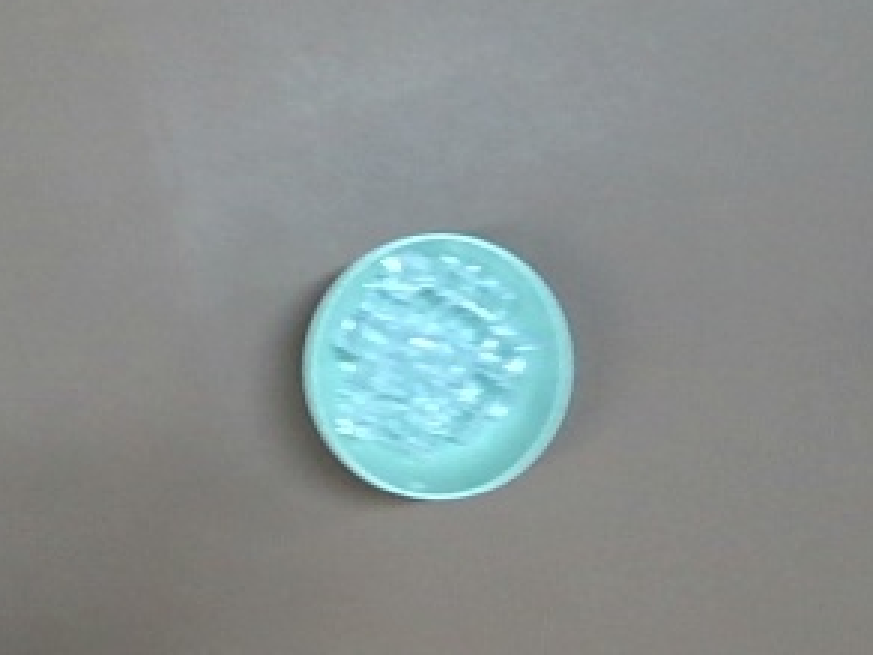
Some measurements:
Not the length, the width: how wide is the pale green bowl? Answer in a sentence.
The real-world width of the pale green bowl is close to 13.8 cm.
